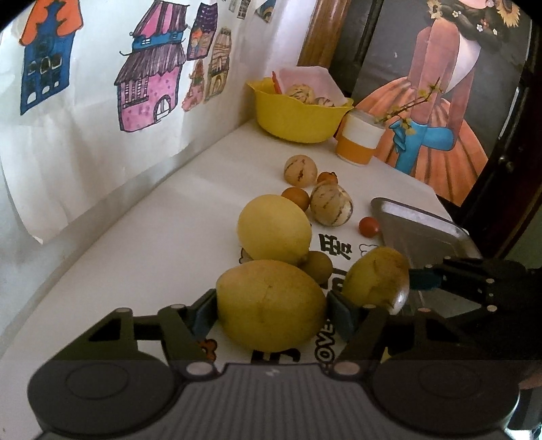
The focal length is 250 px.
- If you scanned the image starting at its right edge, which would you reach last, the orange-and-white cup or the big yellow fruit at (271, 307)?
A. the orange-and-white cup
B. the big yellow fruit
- B.
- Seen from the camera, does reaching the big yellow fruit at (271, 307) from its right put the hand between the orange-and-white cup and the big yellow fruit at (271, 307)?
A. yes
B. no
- A.
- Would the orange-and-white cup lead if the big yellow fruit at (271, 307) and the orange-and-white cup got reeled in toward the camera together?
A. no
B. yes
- A.
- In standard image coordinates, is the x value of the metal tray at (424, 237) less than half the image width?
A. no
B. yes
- A.
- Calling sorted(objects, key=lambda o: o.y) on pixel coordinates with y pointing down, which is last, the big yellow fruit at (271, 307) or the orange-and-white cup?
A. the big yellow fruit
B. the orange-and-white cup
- A.
